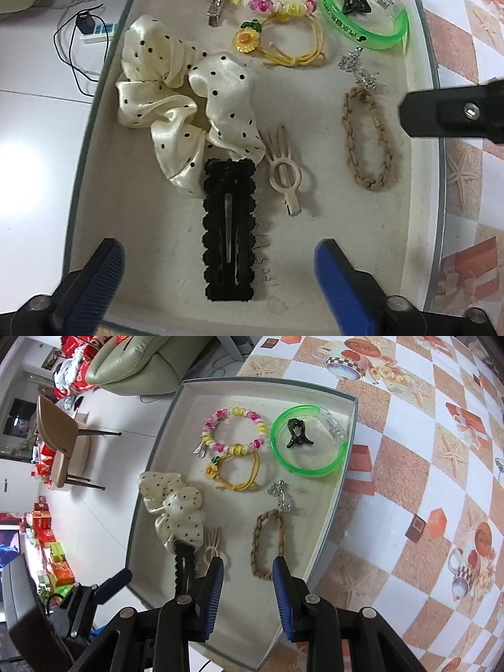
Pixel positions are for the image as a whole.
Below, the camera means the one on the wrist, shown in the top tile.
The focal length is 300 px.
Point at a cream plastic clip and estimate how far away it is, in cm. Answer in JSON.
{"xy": [286, 171], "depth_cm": 17.4}
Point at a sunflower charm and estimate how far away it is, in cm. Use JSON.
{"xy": [247, 40], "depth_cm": 18.3}
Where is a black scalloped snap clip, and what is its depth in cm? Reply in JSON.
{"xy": [229, 229], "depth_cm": 16.2}
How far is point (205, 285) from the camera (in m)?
0.164
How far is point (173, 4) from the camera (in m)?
0.202
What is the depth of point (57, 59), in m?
0.822
